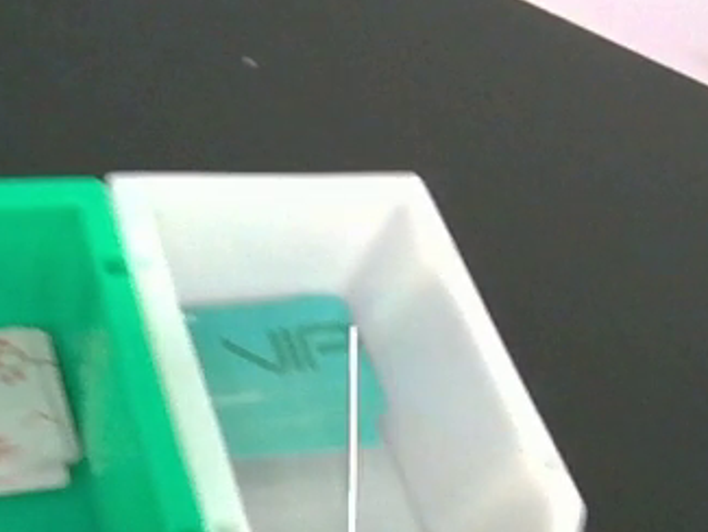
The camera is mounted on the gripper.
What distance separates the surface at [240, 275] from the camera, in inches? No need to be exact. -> 13 inches.
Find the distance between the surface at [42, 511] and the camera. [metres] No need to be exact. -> 0.27 metres.
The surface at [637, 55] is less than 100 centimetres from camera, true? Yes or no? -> Yes.
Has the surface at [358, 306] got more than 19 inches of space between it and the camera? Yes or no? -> No.
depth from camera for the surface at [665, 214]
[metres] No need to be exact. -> 0.53 metres.
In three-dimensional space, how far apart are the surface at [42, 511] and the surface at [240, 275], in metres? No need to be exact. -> 0.11 metres.
